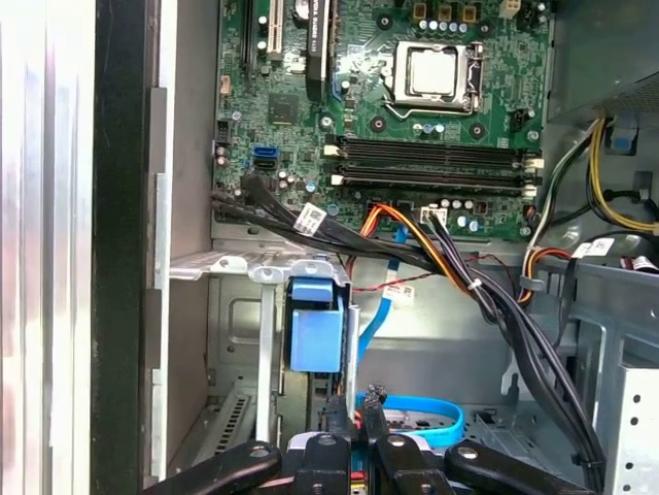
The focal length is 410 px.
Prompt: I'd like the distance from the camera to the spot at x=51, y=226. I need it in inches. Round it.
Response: 13

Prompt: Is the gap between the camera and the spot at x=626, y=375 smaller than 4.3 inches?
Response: no

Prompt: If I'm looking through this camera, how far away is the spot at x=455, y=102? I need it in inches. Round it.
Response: 12

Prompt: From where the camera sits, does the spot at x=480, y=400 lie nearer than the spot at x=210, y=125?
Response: no

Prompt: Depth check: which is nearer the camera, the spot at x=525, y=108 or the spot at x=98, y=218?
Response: spot at x=98, y=218

